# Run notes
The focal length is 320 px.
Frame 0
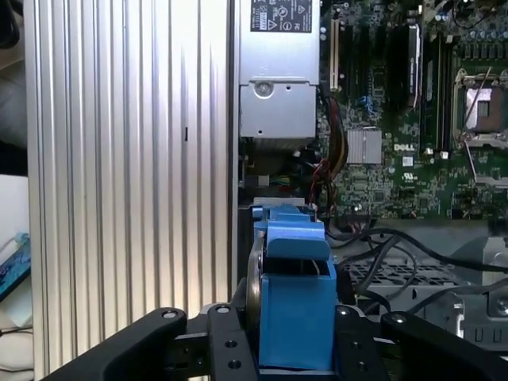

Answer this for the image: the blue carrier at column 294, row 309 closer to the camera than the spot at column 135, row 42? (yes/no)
Yes.

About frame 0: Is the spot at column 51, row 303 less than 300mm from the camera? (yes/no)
No.

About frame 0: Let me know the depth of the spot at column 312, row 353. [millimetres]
Approx. 97mm.

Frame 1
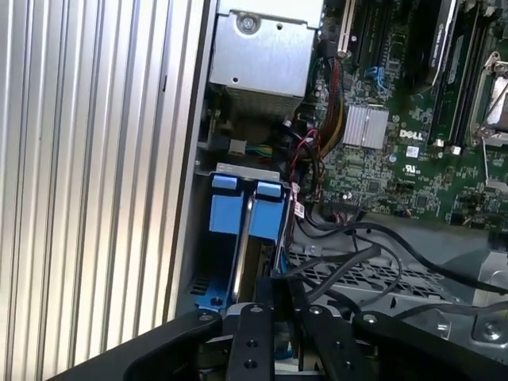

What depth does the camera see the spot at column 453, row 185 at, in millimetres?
Approx. 355mm.

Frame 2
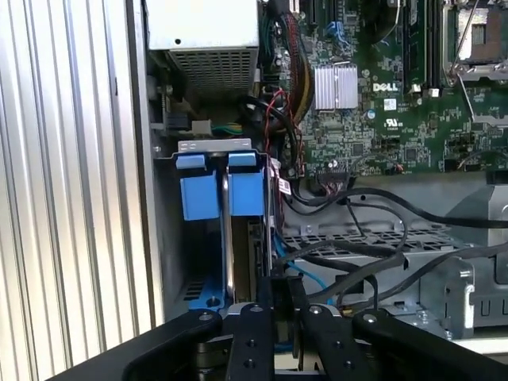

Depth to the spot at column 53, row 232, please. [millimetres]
Approx. 340mm.

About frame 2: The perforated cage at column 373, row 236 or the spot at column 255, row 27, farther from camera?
The perforated cage at column 373, row 236.

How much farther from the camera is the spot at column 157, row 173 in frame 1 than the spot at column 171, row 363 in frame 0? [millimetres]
275mm.

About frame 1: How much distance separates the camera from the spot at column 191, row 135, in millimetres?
Approx. 204mm.

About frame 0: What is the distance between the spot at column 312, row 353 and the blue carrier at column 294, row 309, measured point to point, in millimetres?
Approx. 14mm.

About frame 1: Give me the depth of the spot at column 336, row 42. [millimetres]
Approx. 329mm.

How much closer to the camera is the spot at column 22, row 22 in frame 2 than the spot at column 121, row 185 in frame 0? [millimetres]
100mm.

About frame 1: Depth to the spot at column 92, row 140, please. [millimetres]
Approx. 367mm.

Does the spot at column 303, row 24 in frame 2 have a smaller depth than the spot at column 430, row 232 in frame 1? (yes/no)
Yes.

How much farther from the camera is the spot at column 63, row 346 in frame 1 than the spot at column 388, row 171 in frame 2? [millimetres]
60mm.

